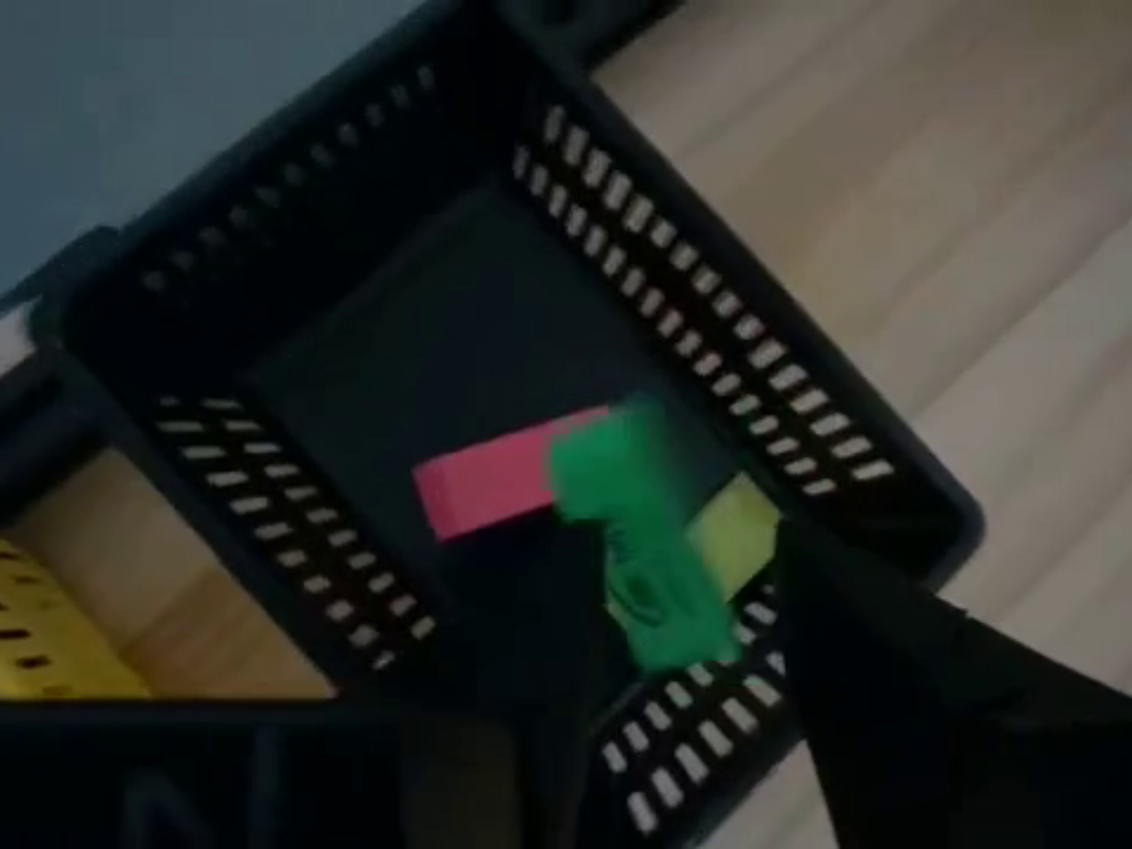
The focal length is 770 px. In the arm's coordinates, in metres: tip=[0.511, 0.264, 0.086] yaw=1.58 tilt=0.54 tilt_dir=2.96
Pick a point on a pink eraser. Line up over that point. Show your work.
Pink eraser: pixel (482, 484)
Spot straight below the gripper: (636, 568)
Gap right in the image ≈ -0.038 m
Gap up in the image ≈ 0.019 m
Image right, in the arm's axes = (cos(yaw), sin(yaw)) = (cos(1.58), sin(1.58)) = (-0.009, 1.000)
Image up, in the arm's axes = (-sin(yaw), cos(yaw)) = (-1.000, -0.009)
Move = gap right × image right + gap up × image up = -0.038 × (-0.009, 1.000) + 0.019 × (-1.000, -0.009) = (-0.019, -0.038) m
Goal = tip + move = (0.511, 0.264) + (-0.019, -0.038) = (0.492, 0.226) m
Length of the move = √((-0.019)² + (-0.038)²) = 0.042 m
Lined up to begin with (within 0.02 m)? 0.042 ≥ 0.02, so no
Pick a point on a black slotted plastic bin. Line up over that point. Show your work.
Black slotted plastic bin: pixel (442, 270)
Spot straight below the gripper: (636, 568)
Gap right in the image ≈ -0.049 m
Gap up in the image ≈ 0.072 m
Image right, in the arm's axes = (cos(yaw), sin(yaw)) = (cos(1.58), sin(1.58)) = (-0.009, 1.000)
Image up, in the arm's axes = (-sin(yaw), cos(yaw)) = (-1.000, -0.009)
Move = gap right × image right + gap up × image up = -0.049 × (-0.009, 1.000) + 0.072 × (-1.000, -0.009) = (-0.072, -0.050) m
Goal = tip + move = (0.511, 0.264) + (-0.072, -0.050) = (0.439, 0.214) m
Length of the move = √((-0.072)² + (-0.050)²) = 0.088 m
Lined up to begin with (within 0.02 m)? 0.088 ≥ 0.02, so no
